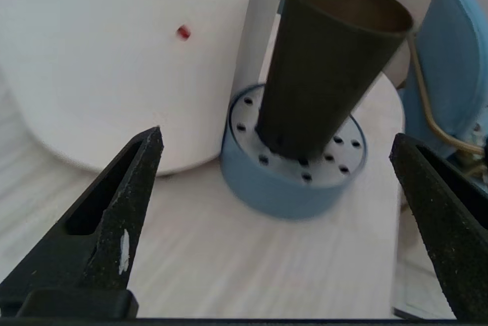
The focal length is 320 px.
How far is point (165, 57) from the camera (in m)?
0.186
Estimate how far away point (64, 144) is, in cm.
24.2
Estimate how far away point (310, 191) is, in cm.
24.9
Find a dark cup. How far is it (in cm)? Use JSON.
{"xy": [325, 48], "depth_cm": 17.8}
